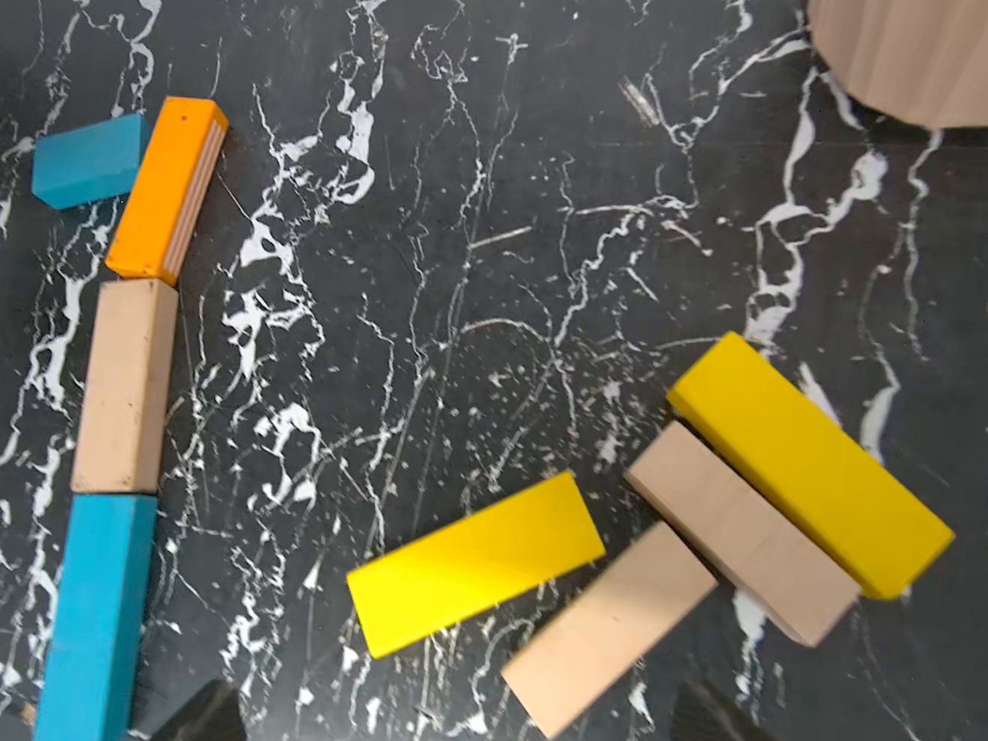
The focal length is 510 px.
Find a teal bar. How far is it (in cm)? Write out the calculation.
Position in the image: (93, 622)
Edges: (55, 616), (141, 629)
Size in the image = √((141 − 55)² + (629 − 616)²) = 87 px
True size ≈ 3.4 cm
Depth = focal length × true size / size in the image = 510 × 3.4 / 87 = 19.9 cm
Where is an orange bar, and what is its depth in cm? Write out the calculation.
Position in the image: (167, 188)
Edges: (138, 278), (202, 99)
Size in the image = √((202 − 138)² + (278 − 99)²) = 190 px
True size ≈ 9.0 cm
Depth = focal length × true size / size in the image = 510 × 9.0 / 190 = 24.2 cm
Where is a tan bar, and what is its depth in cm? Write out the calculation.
Position in the image: (123, 386)
Edges: (113, 493), (143, 279)
Size in the image = √((143 − 113)² + (493 − 279)²) = 216 px
True size ≈ 8.9 cm
Depth = focal length × true size / size in the image = 510 × 8.9 / 216 = 21.0 cm
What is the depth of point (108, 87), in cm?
28.0
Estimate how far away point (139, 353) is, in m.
0.22
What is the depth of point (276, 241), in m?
0.24
